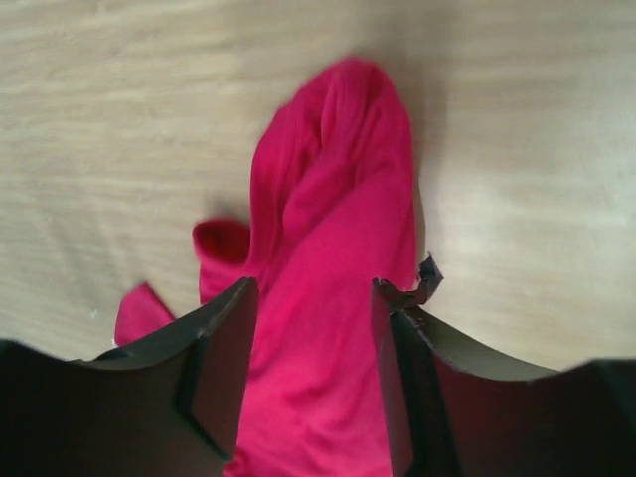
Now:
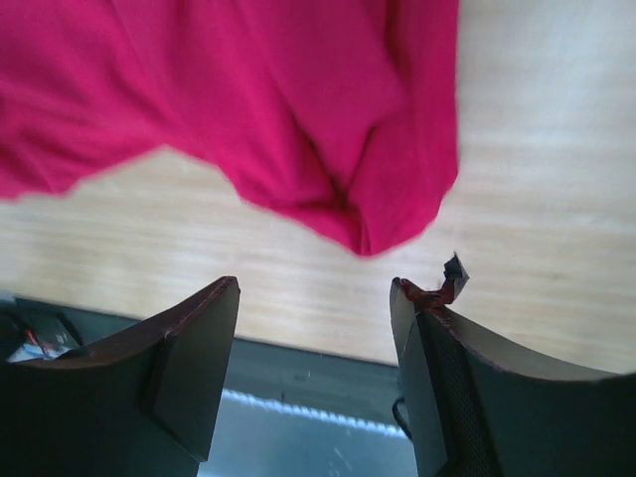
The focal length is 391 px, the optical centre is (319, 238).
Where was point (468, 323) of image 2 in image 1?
on the gripper
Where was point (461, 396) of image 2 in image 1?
on the gripper
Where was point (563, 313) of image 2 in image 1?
out of view
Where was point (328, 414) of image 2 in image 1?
out of view
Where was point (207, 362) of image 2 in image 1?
on the gripper
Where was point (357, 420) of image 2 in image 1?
out of view
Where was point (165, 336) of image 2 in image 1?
on the gripper
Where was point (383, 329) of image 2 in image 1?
out of view
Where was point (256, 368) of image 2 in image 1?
out of view
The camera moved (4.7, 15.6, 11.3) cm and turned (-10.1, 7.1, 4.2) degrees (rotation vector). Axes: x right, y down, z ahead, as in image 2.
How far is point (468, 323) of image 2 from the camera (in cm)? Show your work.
Match in image 1: it moves with the camera, so can't triangulate
Estimated depth ≈ 9.8 cm
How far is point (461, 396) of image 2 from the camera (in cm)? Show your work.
Match in image 1: it moves with the camera, so can't triangulate
Estimated depth ≈ 7.6 cm
